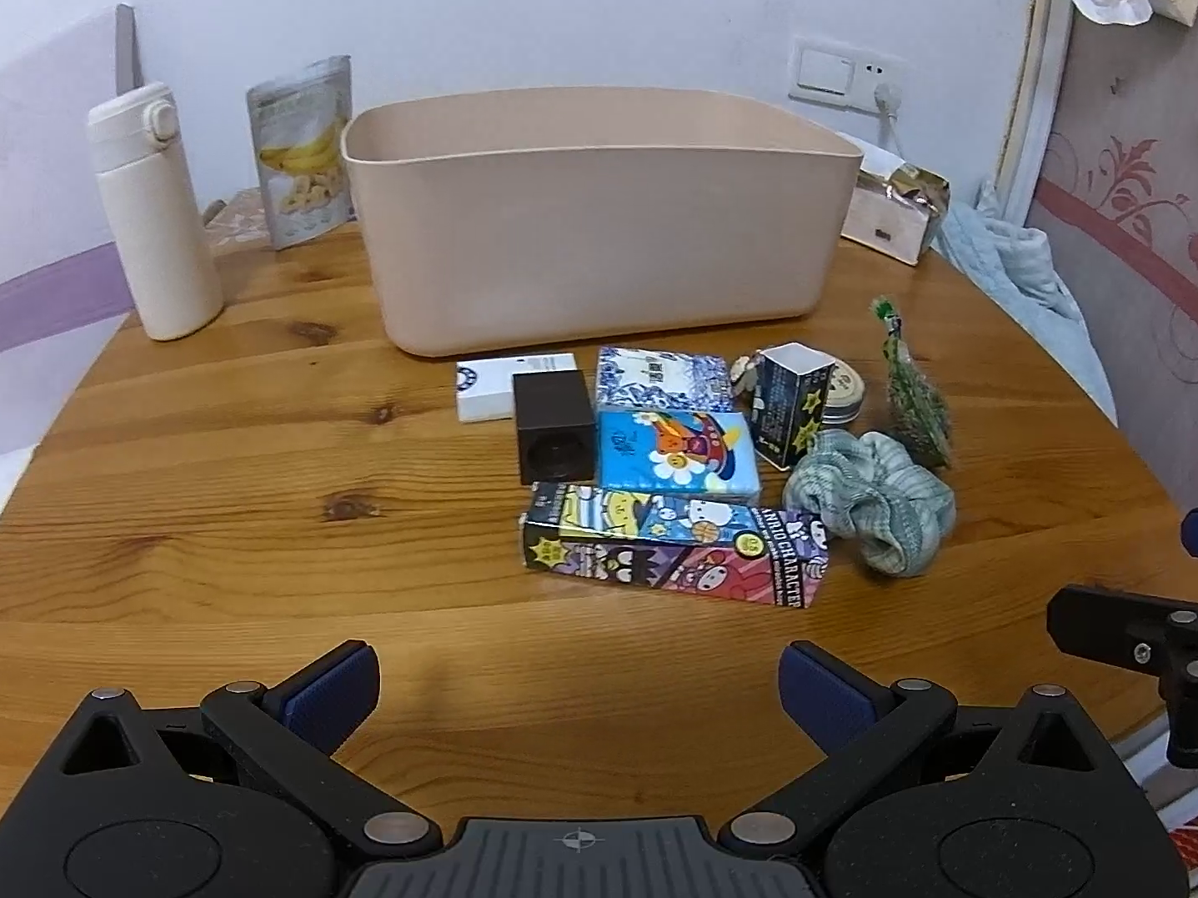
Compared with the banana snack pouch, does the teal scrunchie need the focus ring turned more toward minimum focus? Yes.
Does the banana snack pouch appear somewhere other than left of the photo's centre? No.
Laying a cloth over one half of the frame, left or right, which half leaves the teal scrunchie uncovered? Left.
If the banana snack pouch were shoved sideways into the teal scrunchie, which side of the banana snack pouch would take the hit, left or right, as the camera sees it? Right.
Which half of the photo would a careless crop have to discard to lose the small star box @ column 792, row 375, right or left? Right.
